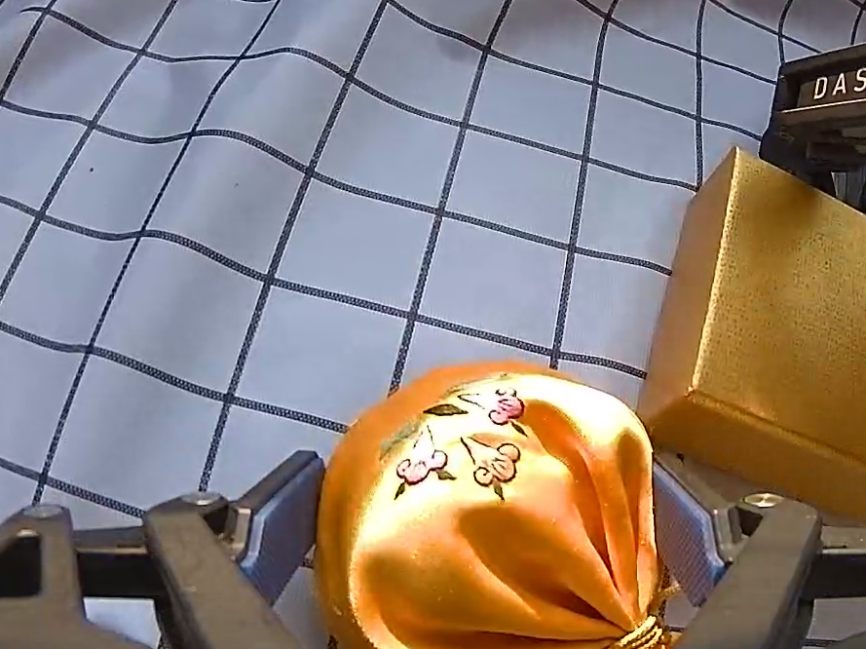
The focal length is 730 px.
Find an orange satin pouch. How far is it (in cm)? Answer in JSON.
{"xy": [486, 500], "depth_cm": 11.9}
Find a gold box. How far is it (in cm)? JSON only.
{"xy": [795, 368], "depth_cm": 17.8}
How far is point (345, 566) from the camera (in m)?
0.117
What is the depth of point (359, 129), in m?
0.222
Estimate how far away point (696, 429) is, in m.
0.179
